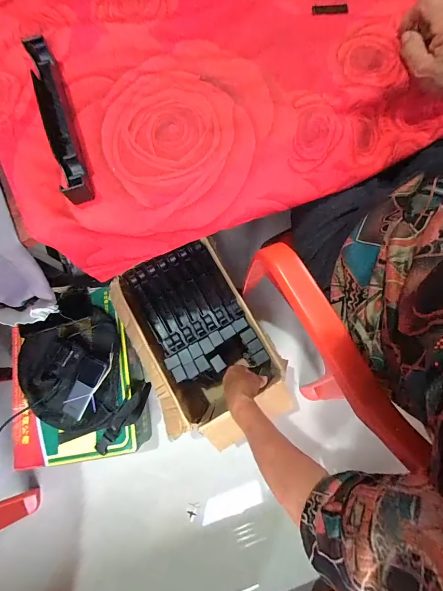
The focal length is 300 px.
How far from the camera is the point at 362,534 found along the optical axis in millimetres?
208

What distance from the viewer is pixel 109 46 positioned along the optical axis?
36.2 cm

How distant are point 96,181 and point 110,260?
0.352 feet

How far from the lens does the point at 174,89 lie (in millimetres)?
349

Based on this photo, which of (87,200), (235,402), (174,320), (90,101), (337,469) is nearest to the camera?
(87,200)

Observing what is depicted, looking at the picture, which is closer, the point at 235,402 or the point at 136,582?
the point at 235,402

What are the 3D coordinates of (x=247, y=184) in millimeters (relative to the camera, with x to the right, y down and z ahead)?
(30, -129, 347)

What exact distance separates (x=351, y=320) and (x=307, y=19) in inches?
14.98

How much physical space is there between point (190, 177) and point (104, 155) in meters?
0.10

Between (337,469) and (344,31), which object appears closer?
(344,31)

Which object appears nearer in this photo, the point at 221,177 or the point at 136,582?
the point at 221,177

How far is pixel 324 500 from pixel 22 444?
2.242 feet

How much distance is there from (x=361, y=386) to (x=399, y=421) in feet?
0.14

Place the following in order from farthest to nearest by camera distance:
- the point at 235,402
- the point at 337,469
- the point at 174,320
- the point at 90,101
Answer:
1. the point at 337,469
2. the point at 174,320
3. the point at 235,402
4. the point at 90,101

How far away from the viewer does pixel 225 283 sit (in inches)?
25.31

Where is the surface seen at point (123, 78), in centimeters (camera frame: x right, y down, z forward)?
(-11.6, -25.7, 35.6)

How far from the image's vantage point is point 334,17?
1.247 feet

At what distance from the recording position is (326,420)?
0.80 metres

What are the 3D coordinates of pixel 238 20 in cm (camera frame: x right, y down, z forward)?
(2.2, -34.1, 37.3)

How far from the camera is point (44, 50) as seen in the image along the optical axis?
13.15 inches

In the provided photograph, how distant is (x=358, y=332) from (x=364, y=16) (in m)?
0.40

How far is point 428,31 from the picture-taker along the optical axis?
0.34 meters

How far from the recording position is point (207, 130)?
33.4 centimetres
